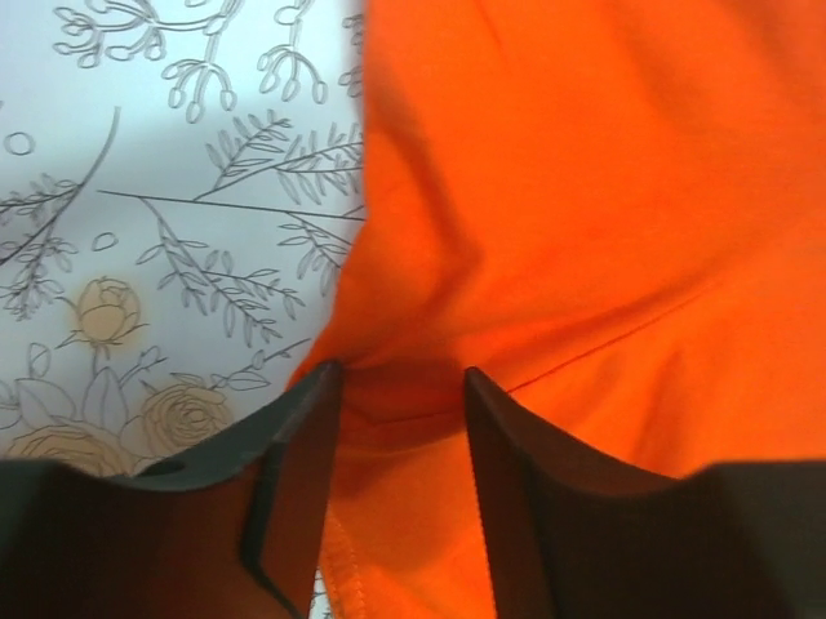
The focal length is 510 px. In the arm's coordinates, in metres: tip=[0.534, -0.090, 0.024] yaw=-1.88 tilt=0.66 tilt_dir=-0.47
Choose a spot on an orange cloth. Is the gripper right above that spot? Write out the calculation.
Orange cloth: pixel (595, 228)
Going straight down, the gripper lands at: (397, 371)
Gap right in the image ≈ 0.058 m
Gap up in the image ≈ 0.043 m
Image right, in the arm's axes = (cos(yaw), sin(yaw)) = (cos(-1.88), sin(-1.88)) = (-0.304, -0.953)
Image up, in the arm's axes = (-sin(yaw), cos(yaw)) = (0.953, -0.304)
Move = gap right × image right + gap up × image up = 0.058 × (-0.304, -0.953) + 0.043 × (0.953, -0.304) = (0.023, -0.068) m
Target = tip + move = (0.534, -0.090) + (0.023, -0.068) = (0.557, -0.158) m
Length of the move = √(0.023² + (-0.068)²) = 0.072 m
Lined up (within 0.02 m)? 0.072 ≥ 0.02, so no
